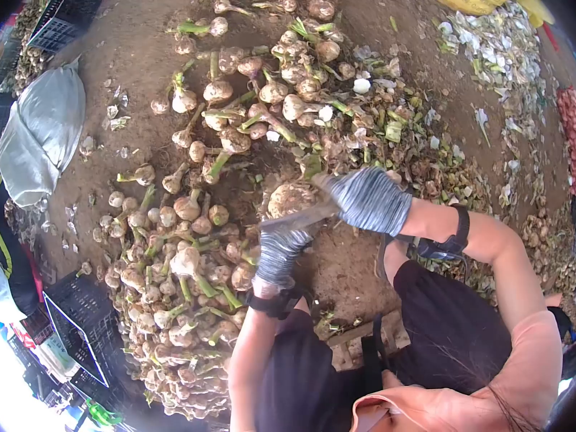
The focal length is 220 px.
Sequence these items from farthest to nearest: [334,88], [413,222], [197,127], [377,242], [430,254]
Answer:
[377,242], [197,127], [334,88], [430,254], [413,222]

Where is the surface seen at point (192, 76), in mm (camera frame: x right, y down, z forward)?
(-241, -361, 449)

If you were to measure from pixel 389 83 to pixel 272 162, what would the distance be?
1.131 feet

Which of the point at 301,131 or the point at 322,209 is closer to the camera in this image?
the point at 322,209

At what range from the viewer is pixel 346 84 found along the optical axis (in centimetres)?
44.8

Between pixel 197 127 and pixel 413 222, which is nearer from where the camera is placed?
pixel 413 222

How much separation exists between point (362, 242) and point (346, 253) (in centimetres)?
5.1

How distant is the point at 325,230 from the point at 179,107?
0.468m

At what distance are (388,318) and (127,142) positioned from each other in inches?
37.28

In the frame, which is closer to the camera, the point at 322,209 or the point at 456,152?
the point at 322,209

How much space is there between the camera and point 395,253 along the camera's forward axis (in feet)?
1.457

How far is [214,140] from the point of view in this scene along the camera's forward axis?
1.631ft

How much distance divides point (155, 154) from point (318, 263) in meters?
0.526

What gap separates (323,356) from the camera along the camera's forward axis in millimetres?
298

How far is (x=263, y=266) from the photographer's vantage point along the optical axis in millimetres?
313

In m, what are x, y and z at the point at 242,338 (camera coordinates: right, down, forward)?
(-0.074, 0.199, 0.316)

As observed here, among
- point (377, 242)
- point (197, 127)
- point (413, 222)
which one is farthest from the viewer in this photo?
point (377, 242)

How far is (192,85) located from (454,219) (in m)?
0.622

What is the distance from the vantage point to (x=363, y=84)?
1.392 feet

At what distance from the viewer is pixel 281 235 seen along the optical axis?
1.003ft

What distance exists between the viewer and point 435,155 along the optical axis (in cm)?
45.4

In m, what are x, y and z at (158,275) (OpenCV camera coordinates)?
(-0.300, 0.136, 0.438)

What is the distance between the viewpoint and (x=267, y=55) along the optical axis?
42.7cm
